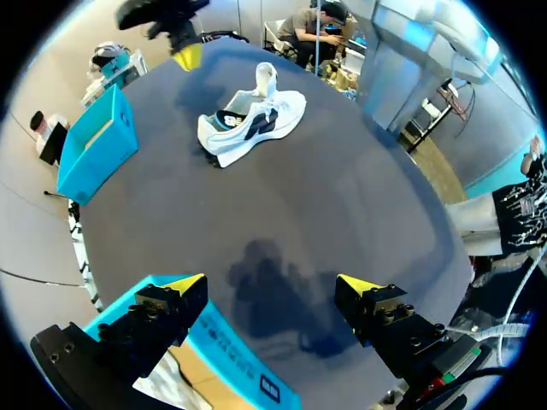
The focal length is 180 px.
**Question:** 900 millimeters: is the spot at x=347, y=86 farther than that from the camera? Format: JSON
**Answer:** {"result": true}

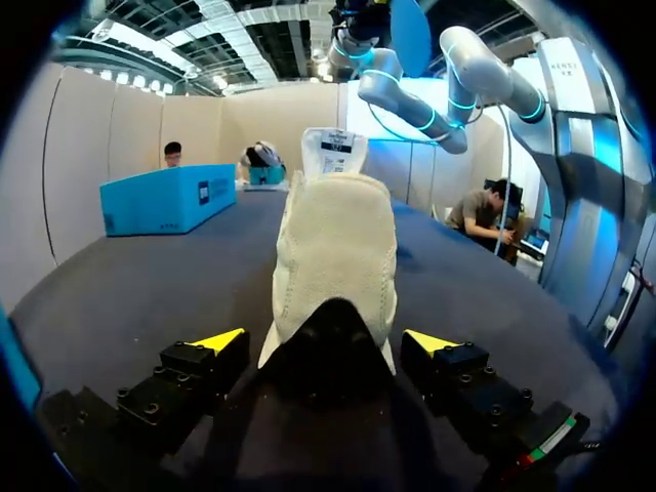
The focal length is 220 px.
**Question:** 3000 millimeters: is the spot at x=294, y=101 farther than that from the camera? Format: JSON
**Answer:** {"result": false}

